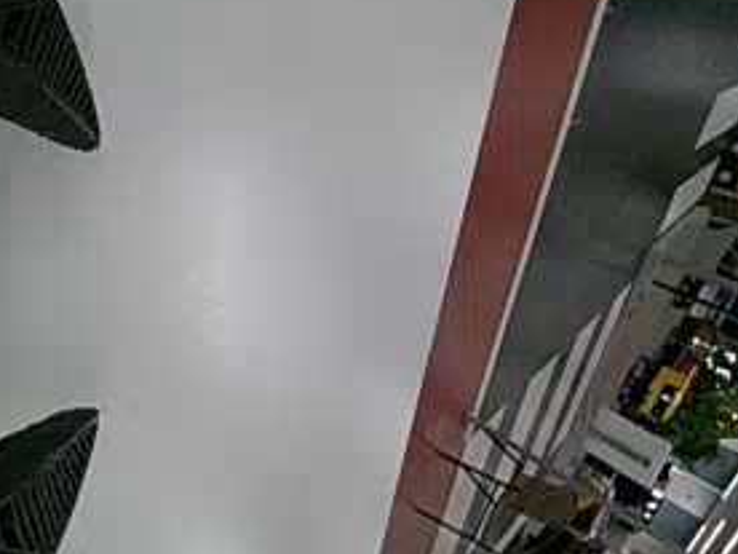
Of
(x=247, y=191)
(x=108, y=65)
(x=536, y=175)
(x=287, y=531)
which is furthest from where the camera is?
(x=536, y=175)

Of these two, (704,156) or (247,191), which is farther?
(704,156)

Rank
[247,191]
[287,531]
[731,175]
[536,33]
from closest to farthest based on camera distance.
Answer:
1. [247,191]
2. [287,531]
3. [536,33]
4. [731,175]

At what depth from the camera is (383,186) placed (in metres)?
0.372

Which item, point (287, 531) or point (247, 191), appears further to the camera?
point (287, 531)

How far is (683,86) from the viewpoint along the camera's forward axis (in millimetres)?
4508

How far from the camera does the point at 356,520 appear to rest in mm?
589

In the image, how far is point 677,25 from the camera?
3700mm

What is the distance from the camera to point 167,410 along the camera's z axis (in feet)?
0.998

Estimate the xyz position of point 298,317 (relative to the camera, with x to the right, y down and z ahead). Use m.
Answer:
(-0.045, 0.025, 0.361)

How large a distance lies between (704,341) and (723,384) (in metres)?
0.873

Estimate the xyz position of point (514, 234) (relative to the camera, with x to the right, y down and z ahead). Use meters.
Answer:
(0.732, -0.218, 3.017)

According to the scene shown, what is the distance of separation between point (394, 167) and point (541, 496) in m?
3.660

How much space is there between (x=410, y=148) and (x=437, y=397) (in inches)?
113.65

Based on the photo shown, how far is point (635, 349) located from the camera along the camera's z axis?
8.088 metres

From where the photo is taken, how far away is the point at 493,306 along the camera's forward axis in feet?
10.639

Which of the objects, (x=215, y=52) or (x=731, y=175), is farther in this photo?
(x=731, y=175)

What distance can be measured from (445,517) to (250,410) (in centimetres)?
467.3

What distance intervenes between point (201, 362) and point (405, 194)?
0.177 metres

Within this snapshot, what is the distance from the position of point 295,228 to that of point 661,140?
5.039 metres

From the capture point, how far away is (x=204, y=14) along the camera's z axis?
22.3 centimetres

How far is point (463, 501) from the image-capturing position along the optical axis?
4.867m

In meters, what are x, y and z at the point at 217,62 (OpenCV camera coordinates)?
(-0.063, -0.090, 0.237)
